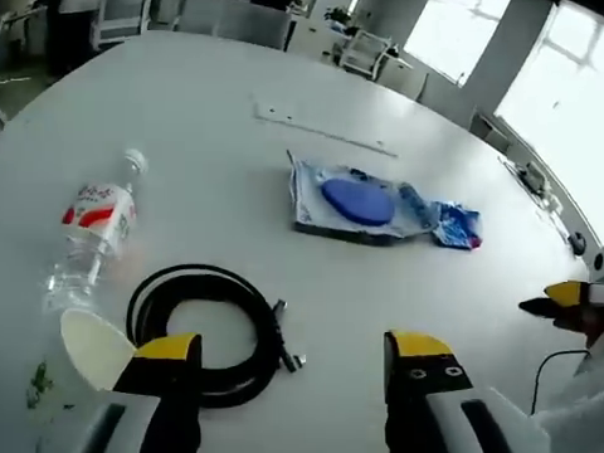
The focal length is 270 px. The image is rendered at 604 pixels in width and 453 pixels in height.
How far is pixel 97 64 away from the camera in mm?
388

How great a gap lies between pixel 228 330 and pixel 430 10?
15.857 feet

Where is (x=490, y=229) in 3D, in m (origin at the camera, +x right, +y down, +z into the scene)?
(0.407, 0.010, 0.471)

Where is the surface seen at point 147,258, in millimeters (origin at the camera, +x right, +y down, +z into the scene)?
(-130, 28, 198)

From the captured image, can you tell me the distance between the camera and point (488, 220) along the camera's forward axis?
49.7 centimetres

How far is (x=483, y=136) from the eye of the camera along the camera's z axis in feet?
5.853

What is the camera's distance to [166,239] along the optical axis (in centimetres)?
21.6

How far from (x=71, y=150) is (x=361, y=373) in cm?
40.7

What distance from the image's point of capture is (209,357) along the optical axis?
16.8 centimetres

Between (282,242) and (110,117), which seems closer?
(282,242)

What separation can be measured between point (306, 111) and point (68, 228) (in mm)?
458

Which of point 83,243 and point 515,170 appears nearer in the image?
point 83,243

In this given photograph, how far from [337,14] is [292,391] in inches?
151.28

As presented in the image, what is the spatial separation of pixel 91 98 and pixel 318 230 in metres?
0.434

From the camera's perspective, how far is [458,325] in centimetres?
26.8

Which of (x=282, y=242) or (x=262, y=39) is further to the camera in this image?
(x=262, y=39)

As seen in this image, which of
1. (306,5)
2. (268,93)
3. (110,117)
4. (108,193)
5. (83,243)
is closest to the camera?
(83,243)

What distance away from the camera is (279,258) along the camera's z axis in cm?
24.8

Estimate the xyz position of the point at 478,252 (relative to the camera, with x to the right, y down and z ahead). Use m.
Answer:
(0.310, 0.047, 0.391)

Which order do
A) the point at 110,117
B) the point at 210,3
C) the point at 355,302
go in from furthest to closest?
the point at 210,3, the point at 110,117, the point at 355,302

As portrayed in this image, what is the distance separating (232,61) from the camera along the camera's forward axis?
0.582m

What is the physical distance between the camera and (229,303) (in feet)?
0.662

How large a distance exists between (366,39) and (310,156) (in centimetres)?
308.8
